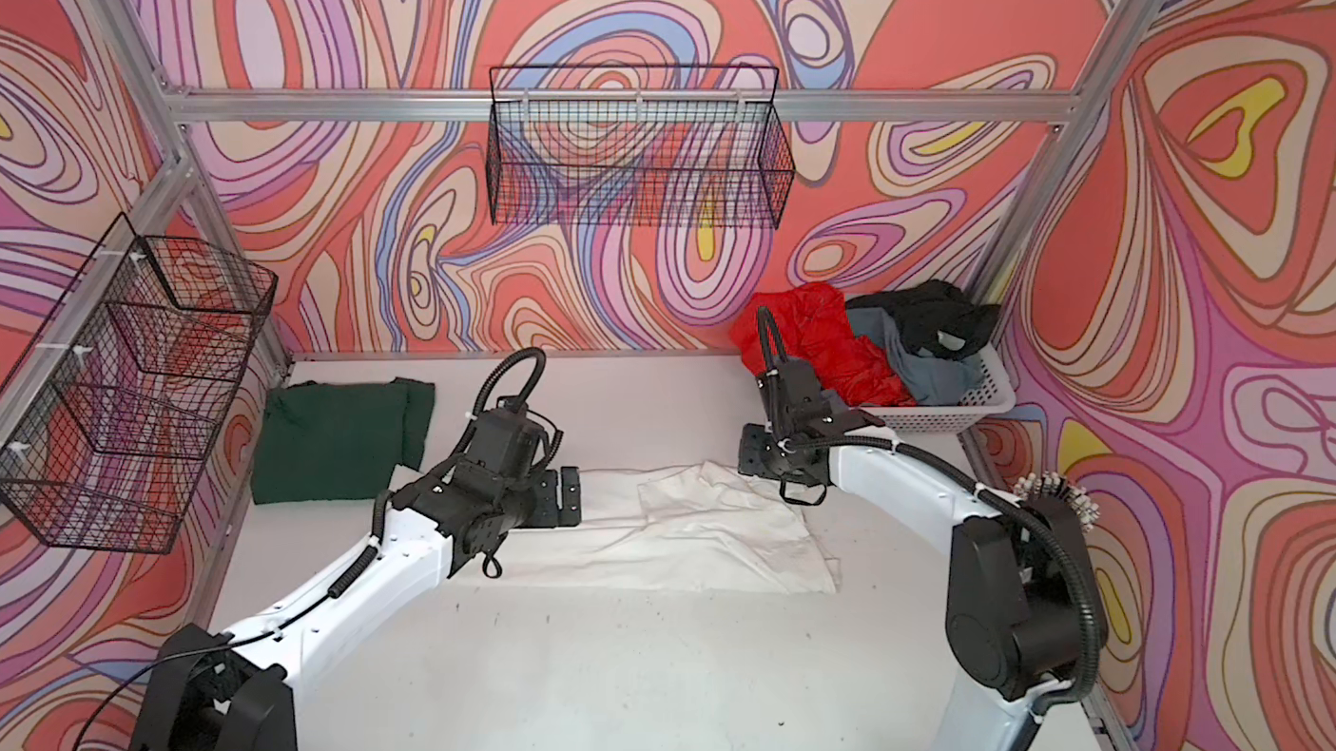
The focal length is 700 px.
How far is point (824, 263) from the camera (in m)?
1.158
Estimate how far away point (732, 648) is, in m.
0.908
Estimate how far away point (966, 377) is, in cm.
111.5
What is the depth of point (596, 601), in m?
0.948
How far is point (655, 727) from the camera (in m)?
0.836
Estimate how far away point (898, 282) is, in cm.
119.4
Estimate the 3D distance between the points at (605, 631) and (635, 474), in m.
0.246
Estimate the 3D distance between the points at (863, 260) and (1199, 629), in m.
0.670
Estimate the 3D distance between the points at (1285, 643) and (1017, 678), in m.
0.396
